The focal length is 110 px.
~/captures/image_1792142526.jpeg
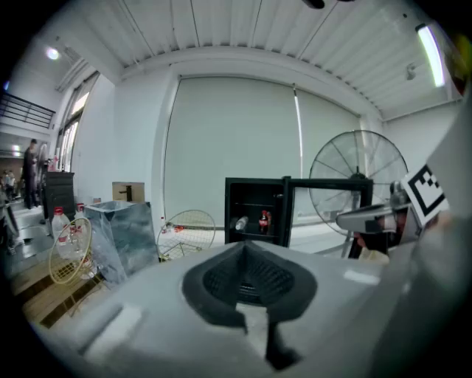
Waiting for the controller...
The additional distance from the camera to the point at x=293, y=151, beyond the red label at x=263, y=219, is 0.6 m.
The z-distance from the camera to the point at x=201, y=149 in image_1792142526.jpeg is 1.2 m.
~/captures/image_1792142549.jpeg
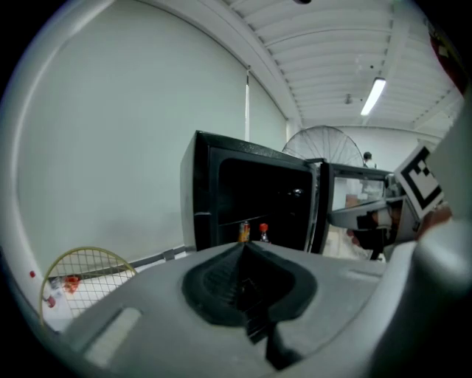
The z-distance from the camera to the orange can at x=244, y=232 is 0.5 m.
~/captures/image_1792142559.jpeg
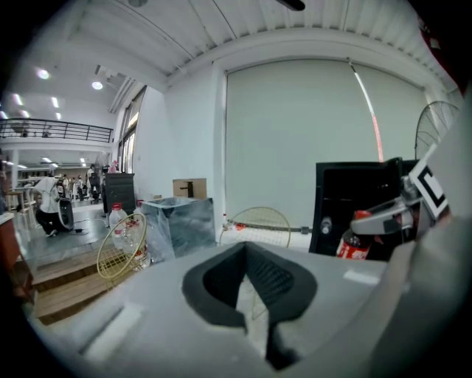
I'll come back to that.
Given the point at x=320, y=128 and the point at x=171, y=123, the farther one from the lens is the point at x=171, y=123.
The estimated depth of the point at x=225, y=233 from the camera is 1.2 m.
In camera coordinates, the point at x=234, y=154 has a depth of 1.2 m.
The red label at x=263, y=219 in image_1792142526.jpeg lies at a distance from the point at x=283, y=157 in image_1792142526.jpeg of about 0.9 m.
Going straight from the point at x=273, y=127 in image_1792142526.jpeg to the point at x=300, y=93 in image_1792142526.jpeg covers 0.8 m.
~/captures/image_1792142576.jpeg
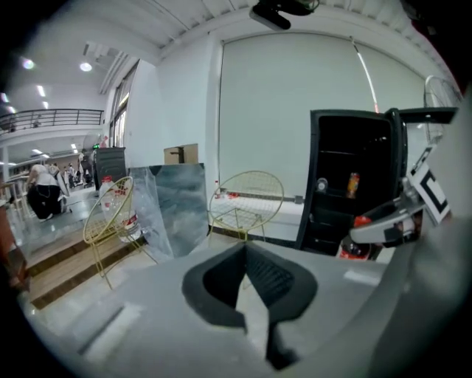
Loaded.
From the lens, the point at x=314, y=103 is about 0.8 m away.
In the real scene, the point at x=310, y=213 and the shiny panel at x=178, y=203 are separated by 0.9 m, point to point.
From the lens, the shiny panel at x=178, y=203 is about 0.8 m away.
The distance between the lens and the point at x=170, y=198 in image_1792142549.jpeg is 0.6 m.
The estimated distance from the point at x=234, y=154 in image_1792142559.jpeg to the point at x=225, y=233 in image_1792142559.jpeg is 0.9 m.
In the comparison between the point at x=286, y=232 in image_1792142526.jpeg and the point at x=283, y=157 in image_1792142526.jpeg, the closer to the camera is the point at x=286, y=232 in image_1792142526.jpeg.
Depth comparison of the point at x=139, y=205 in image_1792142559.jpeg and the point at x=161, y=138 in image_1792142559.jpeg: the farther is the point at x=161, y=138 in image_1792142559.jpeg.
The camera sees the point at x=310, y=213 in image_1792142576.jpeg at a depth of 0.5 m.
